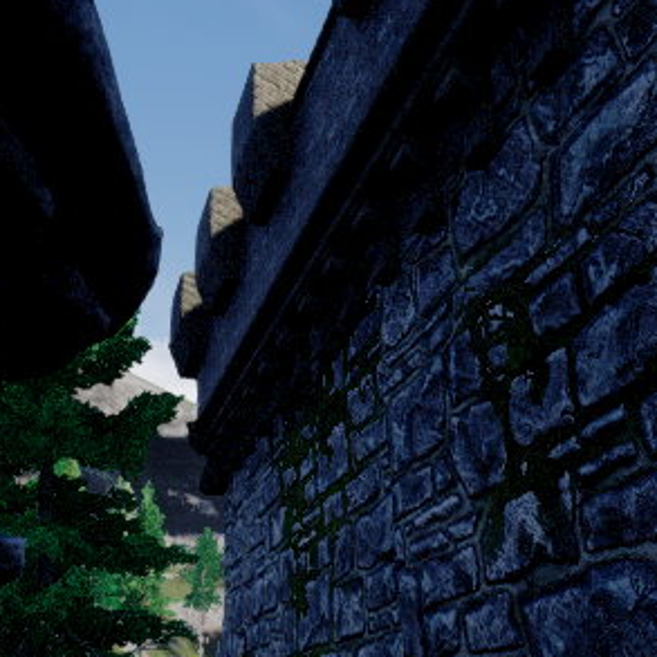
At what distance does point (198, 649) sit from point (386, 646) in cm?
8023

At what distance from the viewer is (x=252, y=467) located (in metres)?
12.4

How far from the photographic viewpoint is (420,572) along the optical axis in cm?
610

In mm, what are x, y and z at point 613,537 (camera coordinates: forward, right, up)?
(3826, 1629, -1195)

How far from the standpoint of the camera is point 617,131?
4.20 meters

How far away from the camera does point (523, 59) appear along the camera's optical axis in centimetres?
540

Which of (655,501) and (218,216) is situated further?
(218,216)

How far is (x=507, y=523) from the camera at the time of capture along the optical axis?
488cm

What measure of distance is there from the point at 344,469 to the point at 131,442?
23.3 feet

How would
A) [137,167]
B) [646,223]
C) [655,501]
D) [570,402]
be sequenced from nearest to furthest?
[655,501] → [646,223] → [570,402] → [137,167]

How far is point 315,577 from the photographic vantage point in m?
8.74

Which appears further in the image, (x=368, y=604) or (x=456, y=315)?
(x=368, y=604)

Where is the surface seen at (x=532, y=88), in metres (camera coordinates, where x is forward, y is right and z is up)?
(5.23, 1.55, 1.79)

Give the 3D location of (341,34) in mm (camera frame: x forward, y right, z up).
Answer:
(8377, 230, 3321)

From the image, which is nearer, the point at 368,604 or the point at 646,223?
the point at 646,223

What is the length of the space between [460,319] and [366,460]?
7.63 ft

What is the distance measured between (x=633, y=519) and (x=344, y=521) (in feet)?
15.4

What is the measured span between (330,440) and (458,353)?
128 inches

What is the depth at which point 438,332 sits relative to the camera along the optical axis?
629 centimetres

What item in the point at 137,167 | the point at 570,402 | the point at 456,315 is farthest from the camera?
the point at 456,315

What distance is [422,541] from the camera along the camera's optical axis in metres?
6.13

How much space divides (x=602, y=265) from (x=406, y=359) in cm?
290

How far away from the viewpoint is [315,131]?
9.02m
